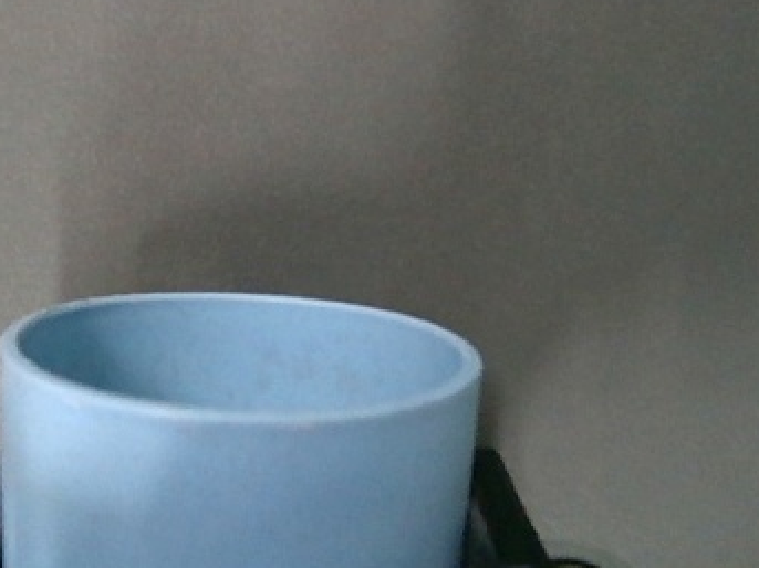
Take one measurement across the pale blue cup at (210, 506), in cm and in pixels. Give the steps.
True size ≈ 6.8 cm
Edges: (3, 506), (465, 506)
Size in pixels = 465 − 3 = 462 px
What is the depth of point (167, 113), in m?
0.17
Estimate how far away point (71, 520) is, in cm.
11.4
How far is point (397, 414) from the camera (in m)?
0.12
